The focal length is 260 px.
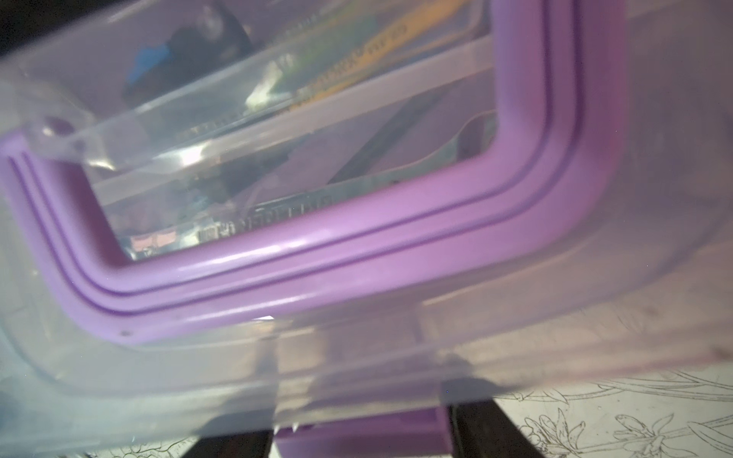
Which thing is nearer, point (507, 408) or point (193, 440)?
point (507, 408)

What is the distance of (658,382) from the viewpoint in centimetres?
15.2

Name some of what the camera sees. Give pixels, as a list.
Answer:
- purple latch (377, 430)

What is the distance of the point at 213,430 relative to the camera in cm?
18.4

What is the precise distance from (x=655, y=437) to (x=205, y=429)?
29.2 cm

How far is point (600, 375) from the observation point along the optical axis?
0.16 meters

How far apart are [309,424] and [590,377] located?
7.21 inches

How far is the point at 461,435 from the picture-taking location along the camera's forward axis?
0.203 ft

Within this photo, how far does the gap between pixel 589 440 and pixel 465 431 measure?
0.570 feet

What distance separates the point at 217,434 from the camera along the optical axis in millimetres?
60

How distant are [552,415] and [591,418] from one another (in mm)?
22

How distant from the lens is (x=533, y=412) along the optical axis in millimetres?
165

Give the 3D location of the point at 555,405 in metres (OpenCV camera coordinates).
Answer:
(0.124, 0.106, 0.163)

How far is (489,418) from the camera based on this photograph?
0.06 metres

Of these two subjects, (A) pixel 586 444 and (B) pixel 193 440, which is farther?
(B) pixel 193 440

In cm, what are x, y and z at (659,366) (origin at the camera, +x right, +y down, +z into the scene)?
(17.7, 7.8, 15.1)

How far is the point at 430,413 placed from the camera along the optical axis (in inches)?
2.70
